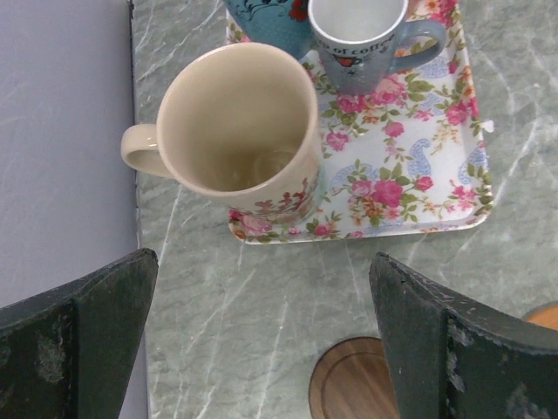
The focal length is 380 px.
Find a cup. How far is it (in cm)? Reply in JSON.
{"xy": [360, 28], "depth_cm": 26.8}
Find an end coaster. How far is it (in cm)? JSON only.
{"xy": [350, 388], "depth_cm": 28.8}
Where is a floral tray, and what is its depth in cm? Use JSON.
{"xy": [406, 178], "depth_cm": 31.7}
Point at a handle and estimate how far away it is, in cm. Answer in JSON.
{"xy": [139, 153], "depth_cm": 24.5}
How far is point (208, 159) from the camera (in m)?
0.26
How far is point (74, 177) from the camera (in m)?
0.32
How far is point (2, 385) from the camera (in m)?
0.07
